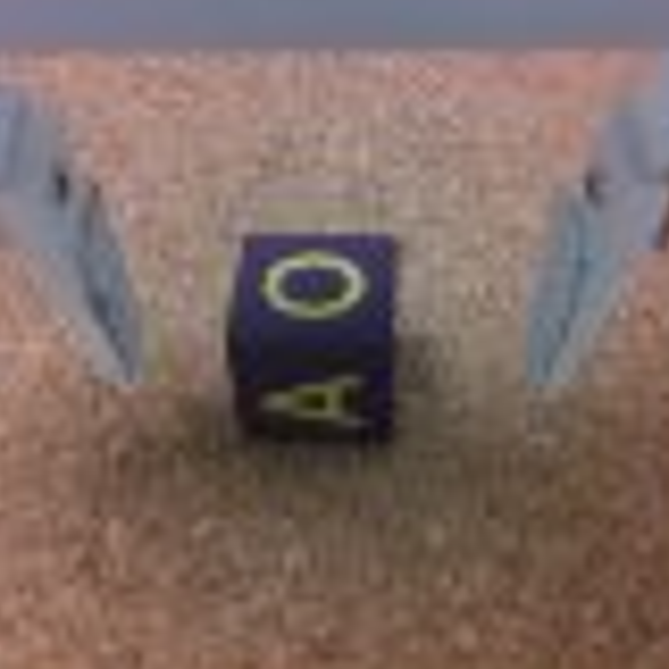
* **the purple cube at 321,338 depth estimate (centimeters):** 16.0
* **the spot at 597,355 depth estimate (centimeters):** 20.3
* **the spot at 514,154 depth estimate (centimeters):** 25.6
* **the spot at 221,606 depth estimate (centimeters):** 16.4
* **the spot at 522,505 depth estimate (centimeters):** 17.7
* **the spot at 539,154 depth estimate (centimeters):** 25.6
